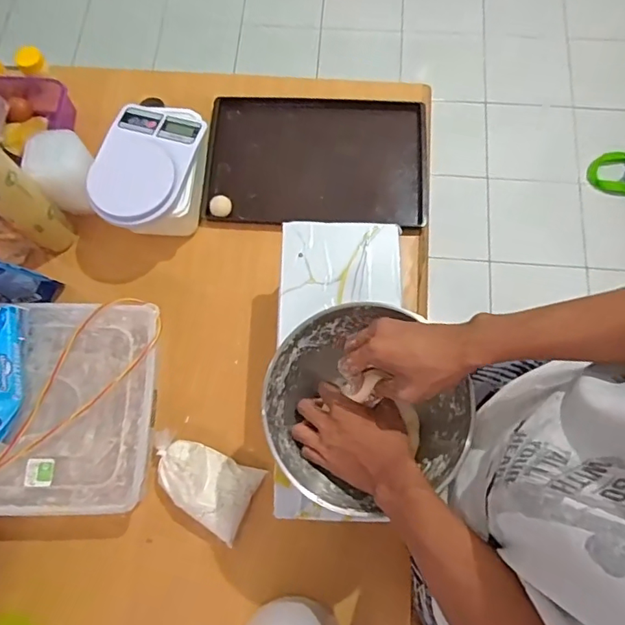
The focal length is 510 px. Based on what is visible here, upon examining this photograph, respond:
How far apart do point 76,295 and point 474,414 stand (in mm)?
635

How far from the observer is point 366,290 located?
0.657m

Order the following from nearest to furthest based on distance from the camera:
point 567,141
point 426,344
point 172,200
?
point 426,344 < point 172,200 < point 567,141

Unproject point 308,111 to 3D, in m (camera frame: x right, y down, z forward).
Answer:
(-0.006, -0.360, 0.911)

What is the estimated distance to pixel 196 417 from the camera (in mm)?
743

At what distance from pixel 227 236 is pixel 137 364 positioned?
0.837 feet

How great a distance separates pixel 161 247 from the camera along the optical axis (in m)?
0.833

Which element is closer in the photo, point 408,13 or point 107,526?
point 107,526

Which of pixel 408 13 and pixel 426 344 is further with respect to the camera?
pixel 408 13

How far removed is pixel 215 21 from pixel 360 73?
604 millimetres

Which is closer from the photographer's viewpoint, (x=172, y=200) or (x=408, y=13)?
(x=172, y=200)

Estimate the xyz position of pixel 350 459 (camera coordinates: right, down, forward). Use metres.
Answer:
(0.039, 0.152, 0.529)

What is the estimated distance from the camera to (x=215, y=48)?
2.097 metres

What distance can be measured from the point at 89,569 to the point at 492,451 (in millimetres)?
596

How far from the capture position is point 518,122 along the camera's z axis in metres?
1.800

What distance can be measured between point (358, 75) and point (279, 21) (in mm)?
371

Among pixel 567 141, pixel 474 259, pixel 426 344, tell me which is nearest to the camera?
pixel 426 344

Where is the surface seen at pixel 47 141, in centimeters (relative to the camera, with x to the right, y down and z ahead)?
(-38.3, -24.6, 73.5)

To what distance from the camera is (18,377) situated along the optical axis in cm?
66.2

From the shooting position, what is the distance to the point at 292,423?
0.580m

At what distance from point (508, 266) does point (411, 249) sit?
0.892 meters

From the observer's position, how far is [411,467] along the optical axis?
1.562 feet

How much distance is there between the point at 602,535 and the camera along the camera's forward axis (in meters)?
0.274
